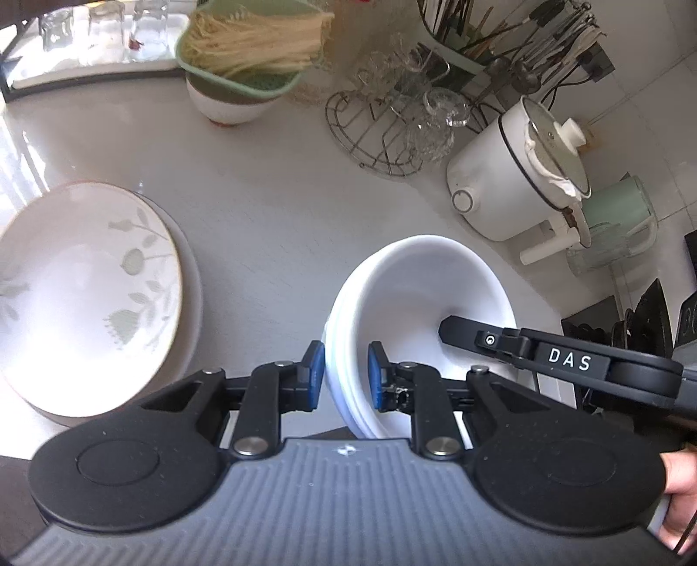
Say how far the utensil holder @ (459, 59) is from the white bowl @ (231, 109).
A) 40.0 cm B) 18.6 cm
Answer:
A
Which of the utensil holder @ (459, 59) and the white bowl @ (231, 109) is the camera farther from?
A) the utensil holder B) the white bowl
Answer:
A
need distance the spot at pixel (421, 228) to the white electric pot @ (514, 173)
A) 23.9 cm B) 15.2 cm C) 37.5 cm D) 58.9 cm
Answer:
B
